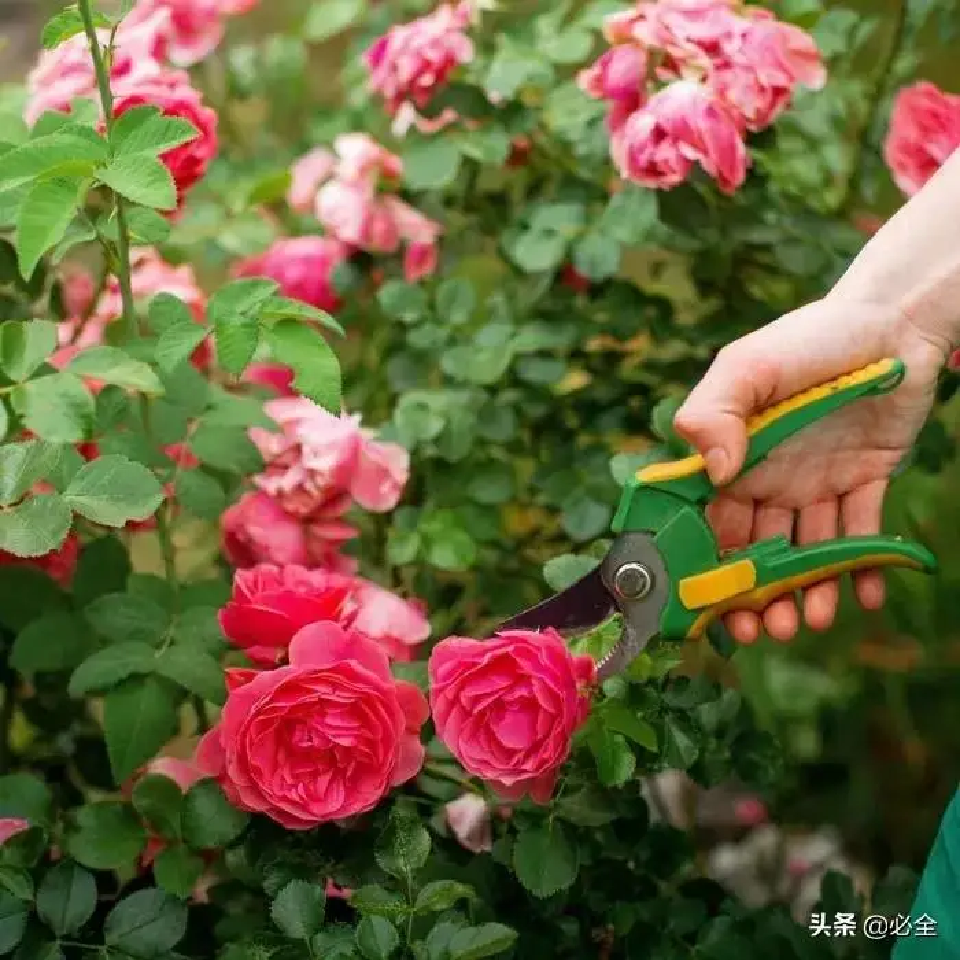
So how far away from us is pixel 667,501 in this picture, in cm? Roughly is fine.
Depth: 83 cm.

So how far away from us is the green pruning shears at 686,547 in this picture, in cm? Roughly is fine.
Depth: 83 cm.

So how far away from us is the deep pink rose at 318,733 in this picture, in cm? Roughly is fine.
Depth: 79 cm.

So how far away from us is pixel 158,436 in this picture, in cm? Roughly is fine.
Depth: 91 cm.

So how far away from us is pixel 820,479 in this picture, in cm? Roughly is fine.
Depth: 89 cm.

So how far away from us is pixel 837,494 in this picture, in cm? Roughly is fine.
Depth: 90 cm.

